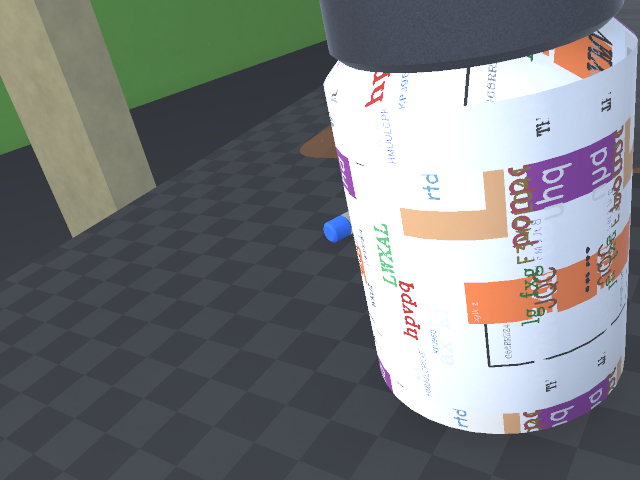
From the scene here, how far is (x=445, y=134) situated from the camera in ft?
0.351

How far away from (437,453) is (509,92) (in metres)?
0.086

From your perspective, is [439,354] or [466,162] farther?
[439,354]

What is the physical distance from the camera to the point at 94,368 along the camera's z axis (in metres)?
0.202

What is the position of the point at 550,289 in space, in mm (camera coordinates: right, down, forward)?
(44, 10, 121)

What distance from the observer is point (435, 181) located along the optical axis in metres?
0.112

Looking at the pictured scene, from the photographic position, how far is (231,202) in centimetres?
29.8

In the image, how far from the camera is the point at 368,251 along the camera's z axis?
136mm

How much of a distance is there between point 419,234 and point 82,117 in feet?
4.248

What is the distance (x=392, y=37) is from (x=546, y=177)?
1.42 inches

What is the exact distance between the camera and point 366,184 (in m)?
0.124

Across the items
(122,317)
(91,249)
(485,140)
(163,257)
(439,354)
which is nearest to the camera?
(485,140)

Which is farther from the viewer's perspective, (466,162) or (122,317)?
(122,317)

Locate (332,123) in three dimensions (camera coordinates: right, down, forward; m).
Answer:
(0.003, -0.024, 0.130)

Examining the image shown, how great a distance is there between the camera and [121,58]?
3.037 metres

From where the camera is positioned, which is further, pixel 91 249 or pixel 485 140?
pixel 91 249

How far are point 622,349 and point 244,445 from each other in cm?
9.4

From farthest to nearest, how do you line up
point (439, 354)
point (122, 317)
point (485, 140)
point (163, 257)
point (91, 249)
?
point (91, 249), point (163, 257), point (122, 317), point (439, 354), point (485, 140)

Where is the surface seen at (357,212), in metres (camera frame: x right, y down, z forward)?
(0.008, -0.006, 0.134)

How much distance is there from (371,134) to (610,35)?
0.148 feet

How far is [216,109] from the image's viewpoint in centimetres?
279.8

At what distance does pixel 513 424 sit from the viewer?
0.450ft

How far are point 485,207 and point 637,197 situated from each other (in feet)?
0.472
